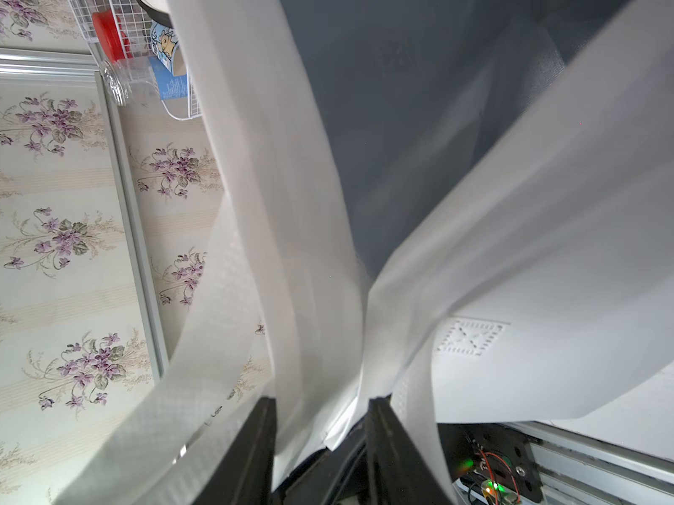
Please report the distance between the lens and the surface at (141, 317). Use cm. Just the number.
52.7
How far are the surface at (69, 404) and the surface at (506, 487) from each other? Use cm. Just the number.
67.3
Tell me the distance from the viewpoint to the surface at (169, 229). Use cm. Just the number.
58.0
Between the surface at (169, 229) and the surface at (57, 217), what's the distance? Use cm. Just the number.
19.0
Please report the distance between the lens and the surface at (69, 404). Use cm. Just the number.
45.6
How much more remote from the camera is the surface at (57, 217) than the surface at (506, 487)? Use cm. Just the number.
13.6
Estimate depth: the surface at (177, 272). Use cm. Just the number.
57.3
